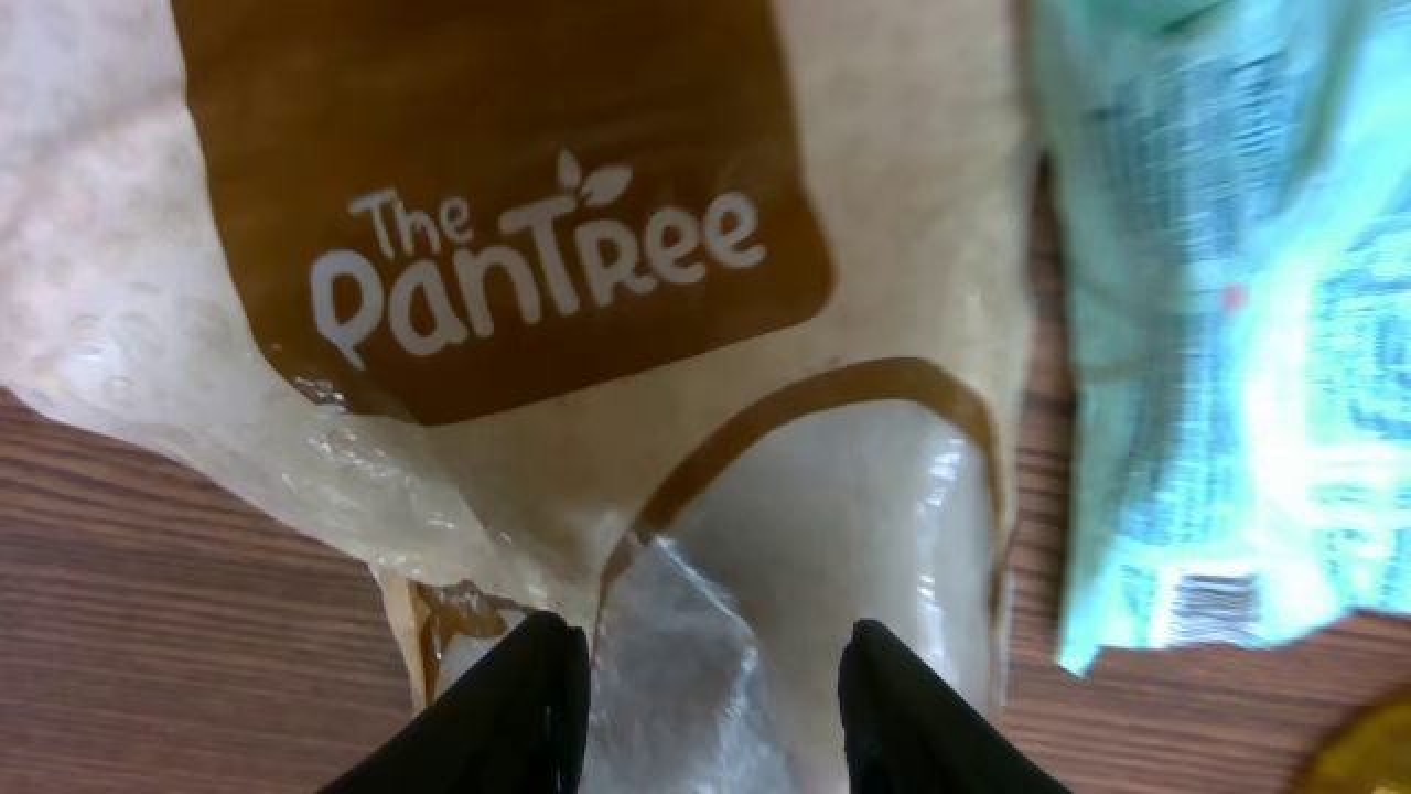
The barcode measures 0.016 metres across.
